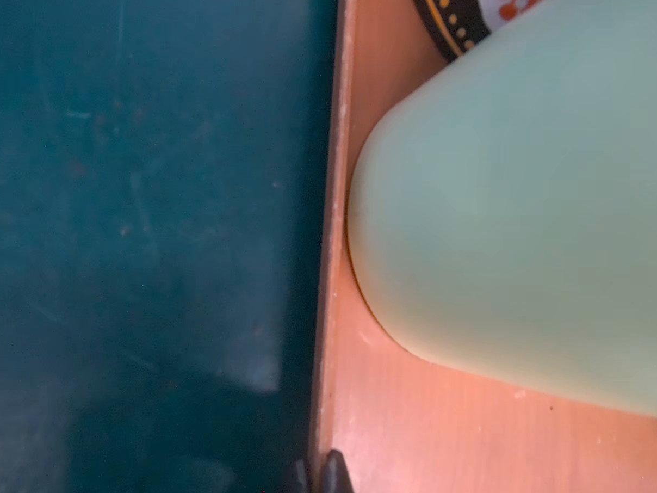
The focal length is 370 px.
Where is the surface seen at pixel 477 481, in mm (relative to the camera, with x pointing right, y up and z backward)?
(49, -73, -122)

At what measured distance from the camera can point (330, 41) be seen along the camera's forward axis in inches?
4.24

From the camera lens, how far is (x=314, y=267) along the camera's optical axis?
0.10m

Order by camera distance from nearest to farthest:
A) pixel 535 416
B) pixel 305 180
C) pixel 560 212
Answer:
pixel 560 212
pixel 305 180
pixel 535 416

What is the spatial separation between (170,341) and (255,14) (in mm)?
83

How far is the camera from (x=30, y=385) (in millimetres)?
74

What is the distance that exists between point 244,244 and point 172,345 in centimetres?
2.9

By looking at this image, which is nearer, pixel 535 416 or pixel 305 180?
pixel 305 180

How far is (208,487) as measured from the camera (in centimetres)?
8.7

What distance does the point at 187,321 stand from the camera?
0.09 m

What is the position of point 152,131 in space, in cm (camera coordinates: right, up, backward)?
(-4.3, 2.6, -8.6)

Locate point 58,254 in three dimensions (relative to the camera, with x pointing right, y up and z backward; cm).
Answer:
(-6.0, -0.2, -7.7)

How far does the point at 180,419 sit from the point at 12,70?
0.08 meters

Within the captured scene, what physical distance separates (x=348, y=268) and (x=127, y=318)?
0.06m

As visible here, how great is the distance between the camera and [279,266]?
9.8 centimetres

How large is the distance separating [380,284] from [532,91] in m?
0.05

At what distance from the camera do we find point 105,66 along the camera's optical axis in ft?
0.27

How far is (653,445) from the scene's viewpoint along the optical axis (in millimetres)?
163

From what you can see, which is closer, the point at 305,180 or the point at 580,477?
the point at 305,180

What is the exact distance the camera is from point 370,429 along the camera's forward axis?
0.10 metres

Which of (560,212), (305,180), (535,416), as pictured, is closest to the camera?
(560,212)

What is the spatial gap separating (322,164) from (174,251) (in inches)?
1.80

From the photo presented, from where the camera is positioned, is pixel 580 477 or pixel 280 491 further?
pixel 580 477
